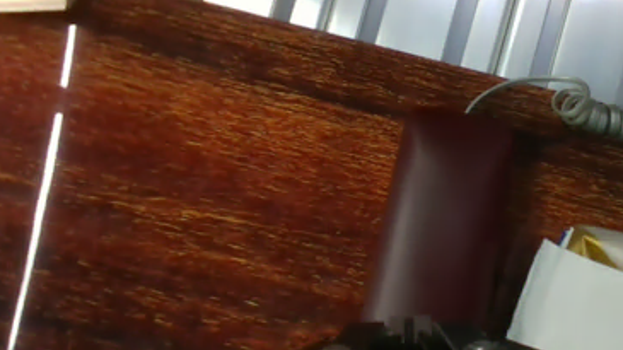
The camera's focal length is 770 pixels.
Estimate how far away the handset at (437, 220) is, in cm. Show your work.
Physical size ≈ 5.0 cm
Opposite edges: (386, 209), (506, 235)
Apparent size = √((506 - 386)² + (235 - 209)²) = 123 px
Distance from the camera = focal length · physical size / apparent size = 770 · 5.0 / 123 = 31.3 cm
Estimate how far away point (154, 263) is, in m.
0.33
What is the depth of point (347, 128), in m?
0.34
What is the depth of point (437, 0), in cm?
34.4
